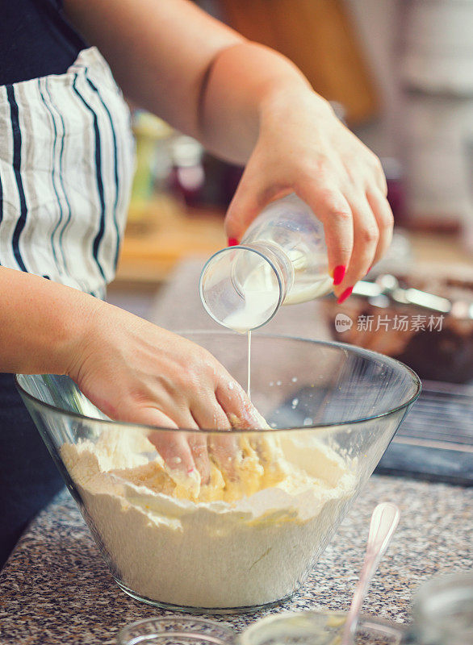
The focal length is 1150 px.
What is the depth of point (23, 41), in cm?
81.7
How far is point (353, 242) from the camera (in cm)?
80.4
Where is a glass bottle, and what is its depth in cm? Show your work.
Position in the image: (267, 268)
Edges: (212, 316), (319, 221)
Span in the image = sqrt((319 - 212)^2 + (316 - 221)^2) = 143 px
True span ≈ 9.6 cm
Depth = focal length * true span / span in the image = 1150 * 9.6 / 143 = 77.2 cm
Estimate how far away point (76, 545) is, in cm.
76.9
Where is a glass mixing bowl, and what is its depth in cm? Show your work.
Position in the image: (245, 483)
Edges: (87, 522), (420, 389)
Span in the image = sqrt((420 - 87)^2 + (522 - 389)^2) = 359 px
True span ≈ 21.2 cm
Depth = focal length * true span / span in the image = 1150 * 21.2 / 359 = 67.9 cm
